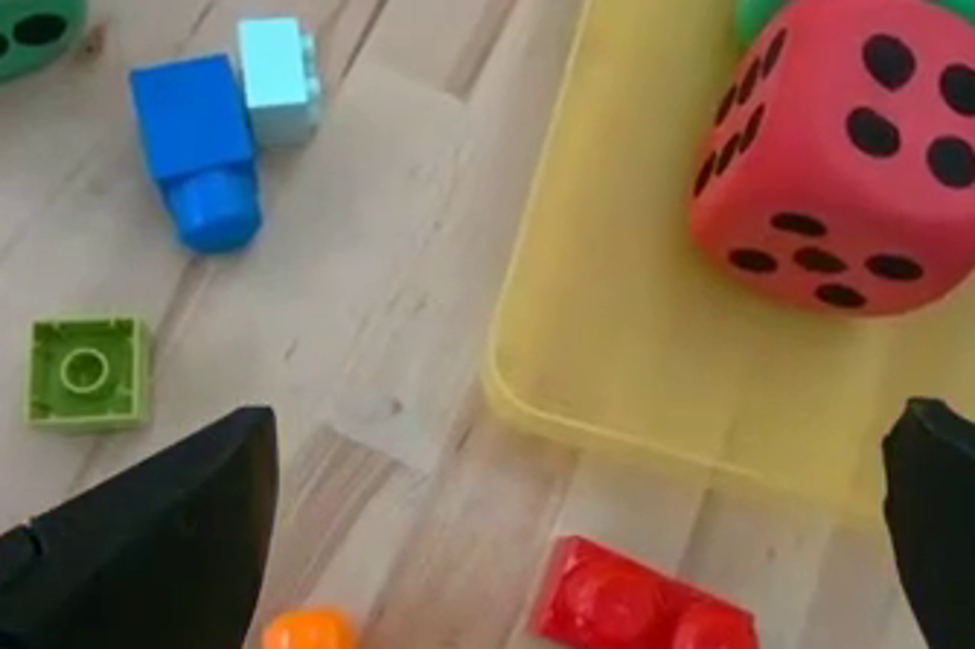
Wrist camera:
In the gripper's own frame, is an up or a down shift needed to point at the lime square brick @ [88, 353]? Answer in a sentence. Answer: In the gripper frame, the vertical direction toward the lime square brick @ [88, 353] is down.
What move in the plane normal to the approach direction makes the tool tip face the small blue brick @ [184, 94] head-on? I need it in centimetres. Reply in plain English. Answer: 10.7 centimetres to the left and 0.8 centimetres up in the gripper's own frame.
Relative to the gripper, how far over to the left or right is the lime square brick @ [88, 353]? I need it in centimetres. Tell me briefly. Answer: Looks like 13.2 centimetres to the left.
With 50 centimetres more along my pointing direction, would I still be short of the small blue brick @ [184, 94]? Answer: Nope.
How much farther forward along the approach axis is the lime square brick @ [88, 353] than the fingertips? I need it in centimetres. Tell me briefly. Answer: About 16.2 centimetres, forward only.
